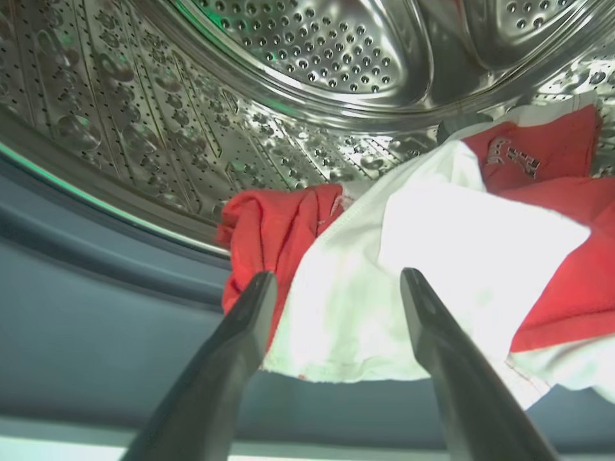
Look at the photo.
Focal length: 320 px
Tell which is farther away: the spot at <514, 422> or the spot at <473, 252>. The spot at <473, 252> lies farther out.
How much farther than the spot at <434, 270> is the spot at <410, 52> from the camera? It's 0.169 metres farther away.
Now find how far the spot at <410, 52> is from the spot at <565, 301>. approx 0.265 metres
